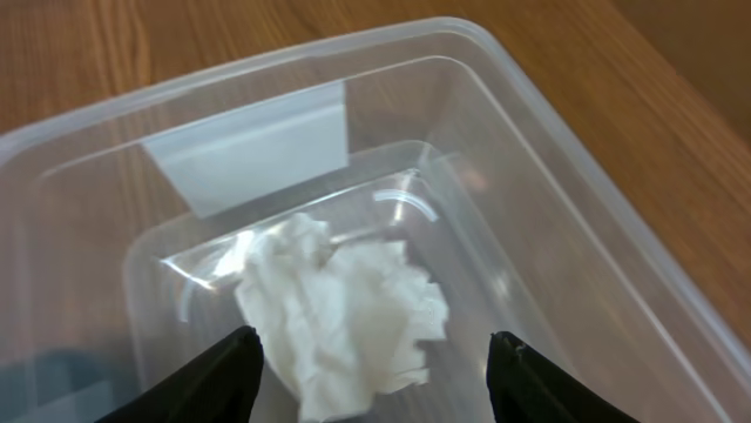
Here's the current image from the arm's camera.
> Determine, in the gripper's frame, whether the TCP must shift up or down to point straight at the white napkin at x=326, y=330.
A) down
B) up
A
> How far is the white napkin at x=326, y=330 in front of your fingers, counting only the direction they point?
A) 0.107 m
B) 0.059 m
B
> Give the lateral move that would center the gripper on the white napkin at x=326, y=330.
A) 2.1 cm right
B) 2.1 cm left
B
